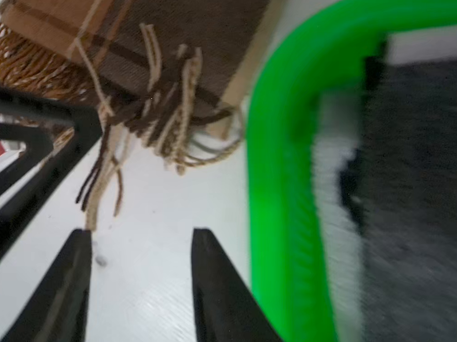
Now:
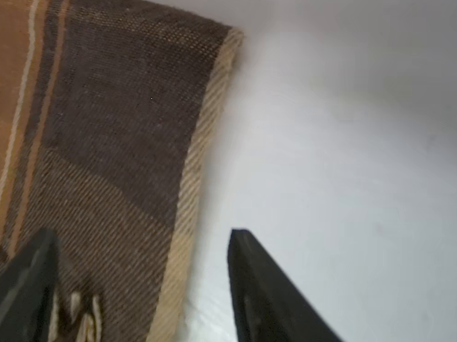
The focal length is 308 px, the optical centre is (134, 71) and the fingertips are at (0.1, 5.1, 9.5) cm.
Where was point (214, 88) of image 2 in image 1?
out of view
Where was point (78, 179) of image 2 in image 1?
out of view
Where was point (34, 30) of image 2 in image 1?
out of view
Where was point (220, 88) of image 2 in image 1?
out of view
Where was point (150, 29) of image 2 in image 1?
out of view
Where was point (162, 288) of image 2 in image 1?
[254, 37]
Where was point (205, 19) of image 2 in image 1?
out of view
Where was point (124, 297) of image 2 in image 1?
[221, 47]
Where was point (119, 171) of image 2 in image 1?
out of view
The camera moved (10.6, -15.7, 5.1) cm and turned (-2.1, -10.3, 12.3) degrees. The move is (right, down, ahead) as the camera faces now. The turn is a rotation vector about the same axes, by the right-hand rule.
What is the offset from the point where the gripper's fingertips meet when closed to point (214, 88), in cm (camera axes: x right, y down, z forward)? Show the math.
Match in image 1: out of view, so can't triangulate
Depth ≈ 14.3 cm
Right of the camera = (x - centre x) * depth / focal length = (214 - 134) * 14.3 / 308 = 3.7 cm
Down from the camera = (y - centre y) * depth / focal length = (88 - 71) * 14.3 / 308 = 0.8 cm
From the fingertips = (right, down, depth) - fingertips = (3.7, 0.8, 14.3) - (0.1, 5.1, 9.5) = (3.6, -4.3, 4.8) cm
Is that point where the fingertips would close? no
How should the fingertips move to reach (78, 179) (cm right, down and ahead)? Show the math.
Match in image 1: out of view, so can't triangulate
Depth ≈ 18.4 cm
Right of the camera ≈ -3.3 cm
Down from the camera ≈ 6.0 cm
From the fingertips = (right, down, depth) - fingertips = (-3.3, 6.0, 18.4) - (0.1, 5.1, 9.5) = (-3.4, 0.9, 8.9) cm
Is that point where the fingertips would close? no
